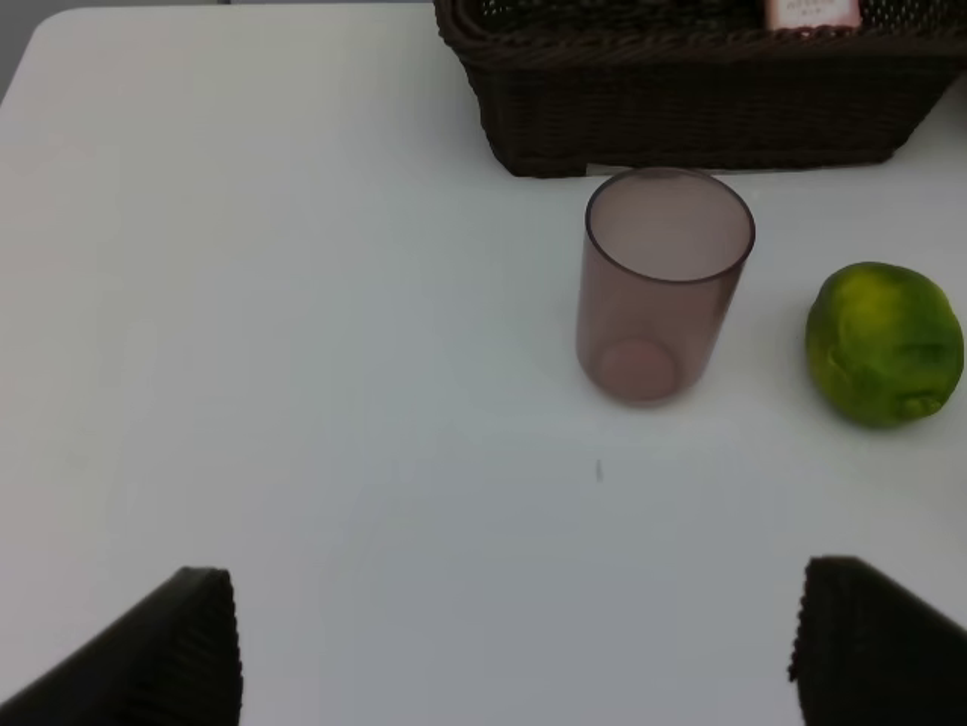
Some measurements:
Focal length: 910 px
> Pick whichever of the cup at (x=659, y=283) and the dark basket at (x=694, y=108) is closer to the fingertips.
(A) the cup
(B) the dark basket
A
